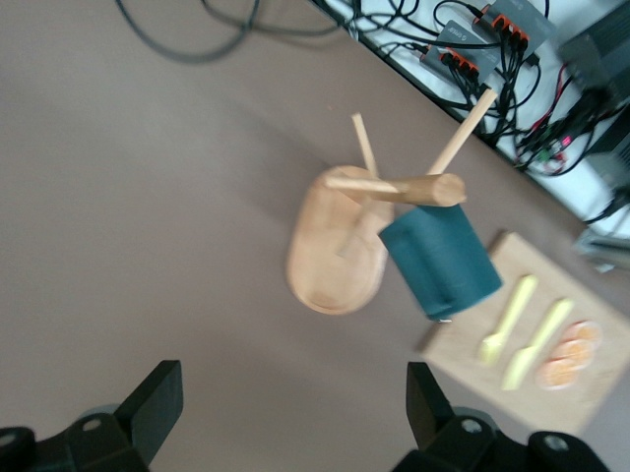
Q: Does the cup located at [440, 263] lie left or right of the jaws?
A: right
Q: In the picture from the camera on the wrist, what's the up/down difference between the cup located at [440, 263] and the gripper's direction line?
A: up: 3 centimetres
Q: how far away is the cup located at [440, 263] from the camera in this shot
A: ~31 centimetres
